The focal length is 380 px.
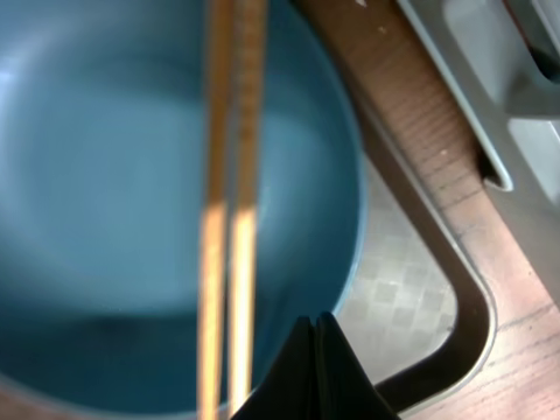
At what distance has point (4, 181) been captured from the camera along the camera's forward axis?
0.189 metres

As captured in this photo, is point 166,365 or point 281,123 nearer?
point 281,123

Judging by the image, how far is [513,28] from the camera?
0.100 meters

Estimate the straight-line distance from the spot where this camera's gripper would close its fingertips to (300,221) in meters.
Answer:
0.088

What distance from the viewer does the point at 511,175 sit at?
136 millimetres

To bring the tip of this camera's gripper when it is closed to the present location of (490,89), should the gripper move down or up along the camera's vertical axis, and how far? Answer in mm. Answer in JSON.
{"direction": "up", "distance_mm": 71}

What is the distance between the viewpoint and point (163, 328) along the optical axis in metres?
0.207

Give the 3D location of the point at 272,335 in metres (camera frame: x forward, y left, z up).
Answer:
(0.178, 0.003, -0.059)

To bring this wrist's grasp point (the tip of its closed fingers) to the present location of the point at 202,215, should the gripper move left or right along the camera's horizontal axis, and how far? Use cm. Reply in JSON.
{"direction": "left", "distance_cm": 4.5}

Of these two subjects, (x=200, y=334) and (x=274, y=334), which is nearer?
(x=274, y=334)

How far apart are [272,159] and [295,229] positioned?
0.035 metres

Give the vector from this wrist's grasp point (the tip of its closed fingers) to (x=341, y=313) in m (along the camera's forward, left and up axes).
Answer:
(0.107, -0.027, -0.021)

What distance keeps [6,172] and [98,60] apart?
0.233 ft

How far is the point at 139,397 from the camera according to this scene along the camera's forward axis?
0.182 meters

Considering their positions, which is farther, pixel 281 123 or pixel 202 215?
pixel 202 215

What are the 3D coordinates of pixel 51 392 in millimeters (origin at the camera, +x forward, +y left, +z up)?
(179, 104, -83)

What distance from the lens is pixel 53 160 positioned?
192 millimetres

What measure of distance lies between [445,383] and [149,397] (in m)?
0.151

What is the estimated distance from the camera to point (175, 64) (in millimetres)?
173

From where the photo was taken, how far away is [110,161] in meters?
0.191

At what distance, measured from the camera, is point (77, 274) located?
20.8 centimetres

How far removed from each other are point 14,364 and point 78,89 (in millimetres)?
130

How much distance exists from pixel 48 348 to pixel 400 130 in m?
0.199

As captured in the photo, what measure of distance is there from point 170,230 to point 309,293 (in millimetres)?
80

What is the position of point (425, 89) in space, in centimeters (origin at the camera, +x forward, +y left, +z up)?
(16.7, -6.6, 5.5)
